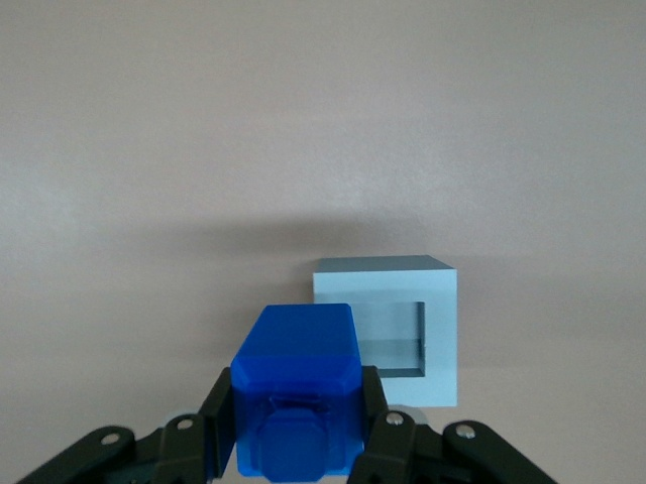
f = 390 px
| the point at [242, 67] range from camera (cm) | 32 |
| the point at [422, 77] range from camera (cm) | 31 |
| the point at [244, 318] range from camera (cm) | 33 |
| the point at [236, 210] range from camera (cm) | 32 |
| the point at [522, 61] range from camera (cm) | 31 |
| the point at [276, 228] range from camera (cm) | 32 |
